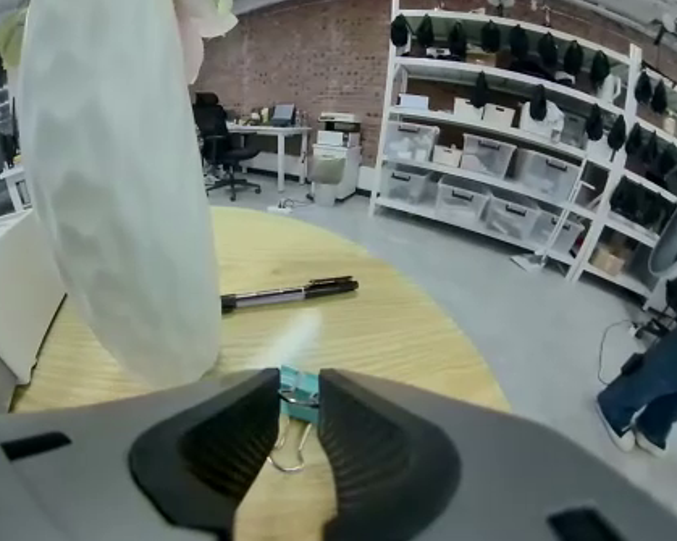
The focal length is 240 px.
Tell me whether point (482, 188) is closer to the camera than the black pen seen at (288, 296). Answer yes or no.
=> No.
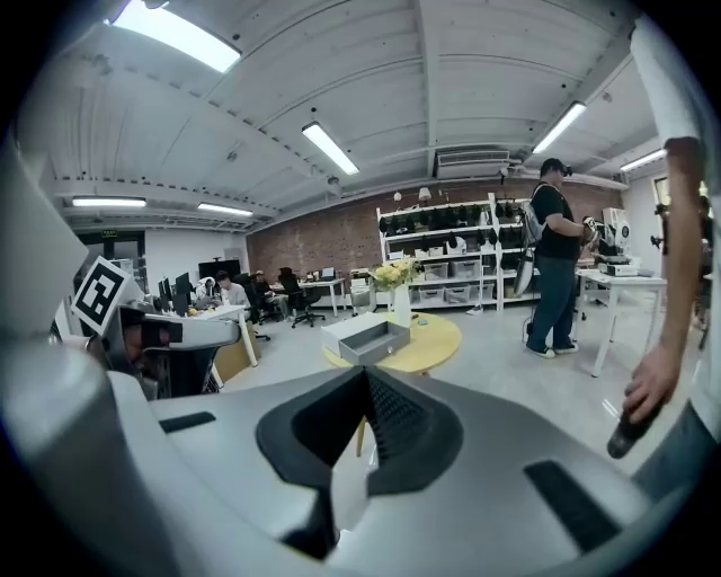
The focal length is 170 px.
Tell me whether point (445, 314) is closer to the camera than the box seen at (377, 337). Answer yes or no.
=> No.
